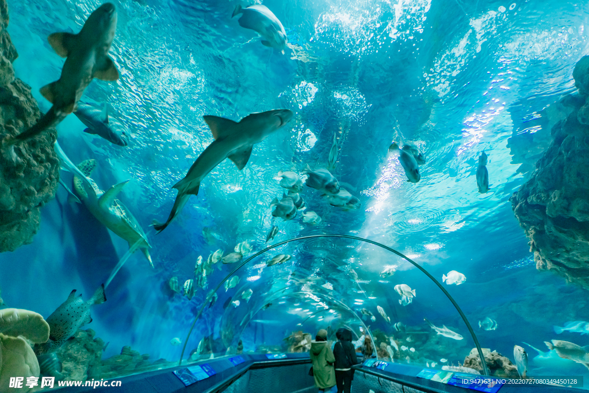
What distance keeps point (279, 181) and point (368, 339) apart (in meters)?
13.9

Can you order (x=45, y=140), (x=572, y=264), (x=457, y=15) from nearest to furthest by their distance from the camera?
(x=45, y=140) → (x=457, y=15) → (x=572, y=264)

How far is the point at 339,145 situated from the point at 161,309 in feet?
24.3

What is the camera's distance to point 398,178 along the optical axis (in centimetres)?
721

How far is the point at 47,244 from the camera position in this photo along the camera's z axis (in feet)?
13.0

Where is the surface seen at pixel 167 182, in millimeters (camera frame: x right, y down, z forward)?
(-3375, -366, 6590)

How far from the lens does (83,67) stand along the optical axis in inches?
71.4

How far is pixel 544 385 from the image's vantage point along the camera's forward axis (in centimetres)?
328

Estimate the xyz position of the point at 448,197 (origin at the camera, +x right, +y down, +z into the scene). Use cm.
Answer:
(526, 2, 851)

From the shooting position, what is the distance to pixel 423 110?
5.32 meters

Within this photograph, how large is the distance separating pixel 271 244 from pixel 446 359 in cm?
1916

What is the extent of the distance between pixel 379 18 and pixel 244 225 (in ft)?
22.2

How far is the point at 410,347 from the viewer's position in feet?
54.4

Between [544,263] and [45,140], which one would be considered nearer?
[45,140]

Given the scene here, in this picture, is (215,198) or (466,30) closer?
(466,30)

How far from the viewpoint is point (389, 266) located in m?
12.3

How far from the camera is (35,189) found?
9.84ft

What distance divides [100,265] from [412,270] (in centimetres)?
1325

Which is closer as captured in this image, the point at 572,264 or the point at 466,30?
the point at 466,30

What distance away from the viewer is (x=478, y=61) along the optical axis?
4.57 metres

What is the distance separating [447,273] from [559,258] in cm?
753

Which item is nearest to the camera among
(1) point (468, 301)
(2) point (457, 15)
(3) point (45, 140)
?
(3) point (45, 140)

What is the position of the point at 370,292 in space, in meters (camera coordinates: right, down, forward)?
(4.20, 5.30, 13.80)
